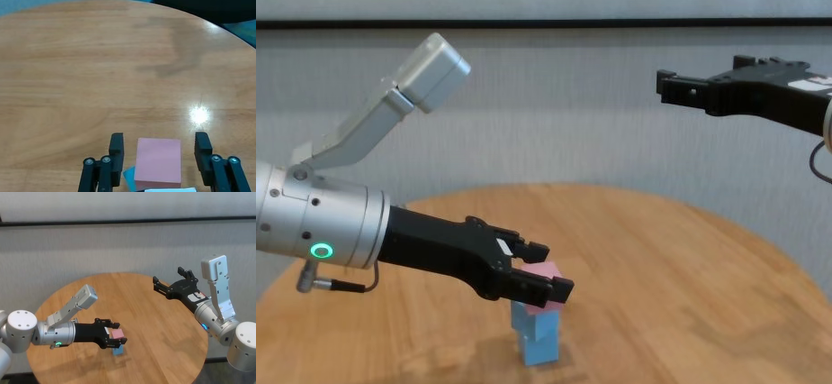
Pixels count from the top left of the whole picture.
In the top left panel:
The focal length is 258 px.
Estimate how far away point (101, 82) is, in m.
0.33
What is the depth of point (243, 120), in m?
0.29
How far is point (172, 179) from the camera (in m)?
0.15
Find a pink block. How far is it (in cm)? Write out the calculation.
Pixel: (157, 161)
Opposite edges: (135, 163), (181, 163)
Apparent span = 181 − 135 = 46 px
True span ≈ 2.7 cm
Depth = focal length × true span / apparent span = 258 × 2.7 / 46 = 15.1 cm
